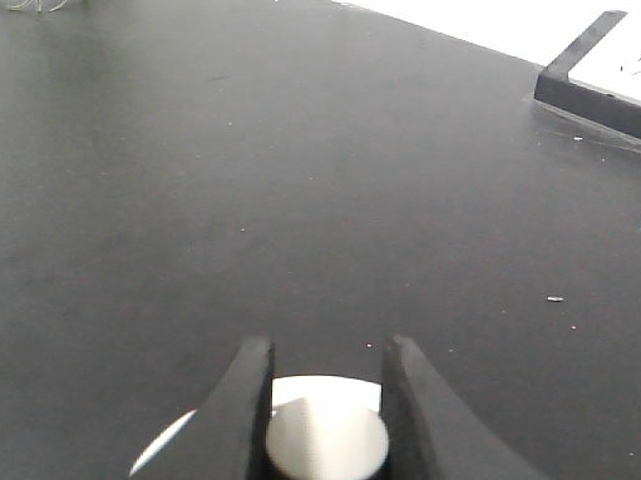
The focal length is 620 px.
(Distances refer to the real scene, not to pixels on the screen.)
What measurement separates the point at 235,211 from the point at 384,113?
0.197 meters

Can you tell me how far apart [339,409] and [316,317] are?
0.189 meters

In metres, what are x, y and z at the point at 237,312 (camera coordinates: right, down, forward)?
(-0.040, 0.035, 0.298)

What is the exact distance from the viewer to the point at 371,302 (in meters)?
0.304

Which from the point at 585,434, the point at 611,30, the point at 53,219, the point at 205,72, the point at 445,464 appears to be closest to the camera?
the point at 445,464

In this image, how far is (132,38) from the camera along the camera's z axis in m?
0.710

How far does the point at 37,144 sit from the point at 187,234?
18.4 cm

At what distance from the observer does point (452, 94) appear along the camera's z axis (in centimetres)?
56.0

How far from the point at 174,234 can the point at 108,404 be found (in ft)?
0.421

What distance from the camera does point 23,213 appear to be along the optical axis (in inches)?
14.87

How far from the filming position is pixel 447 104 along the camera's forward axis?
0.536 meters

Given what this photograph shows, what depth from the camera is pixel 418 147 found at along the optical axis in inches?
18.16

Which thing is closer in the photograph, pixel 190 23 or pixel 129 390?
pixel 129 390

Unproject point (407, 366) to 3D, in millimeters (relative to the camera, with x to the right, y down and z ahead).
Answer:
(15, 22, 105)

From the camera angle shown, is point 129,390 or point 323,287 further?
point 323,287

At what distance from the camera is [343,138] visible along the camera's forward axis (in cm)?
47.7

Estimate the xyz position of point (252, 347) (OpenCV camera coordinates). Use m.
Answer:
(-0.012, 0.020, 0.114)

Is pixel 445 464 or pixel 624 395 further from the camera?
pixel 624 395

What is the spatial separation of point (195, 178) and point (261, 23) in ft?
1.397

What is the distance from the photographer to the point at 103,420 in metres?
0.242

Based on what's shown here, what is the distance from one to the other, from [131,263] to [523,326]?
0.668 ft

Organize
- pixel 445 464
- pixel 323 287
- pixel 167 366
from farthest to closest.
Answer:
1. pixel 323 287
2. pixel 167 366
3. pixel 445 464

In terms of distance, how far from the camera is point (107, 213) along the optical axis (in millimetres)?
378
